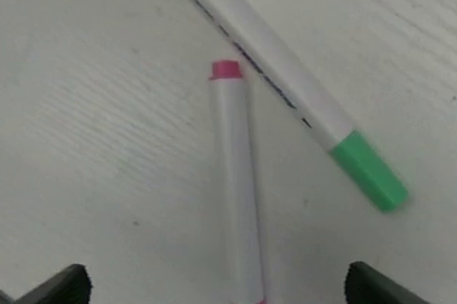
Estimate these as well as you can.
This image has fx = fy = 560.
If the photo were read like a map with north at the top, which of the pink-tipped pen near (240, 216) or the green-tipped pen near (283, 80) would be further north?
the green-tipped pen

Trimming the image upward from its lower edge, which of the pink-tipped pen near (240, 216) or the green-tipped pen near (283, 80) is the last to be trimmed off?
the green-tipped pen

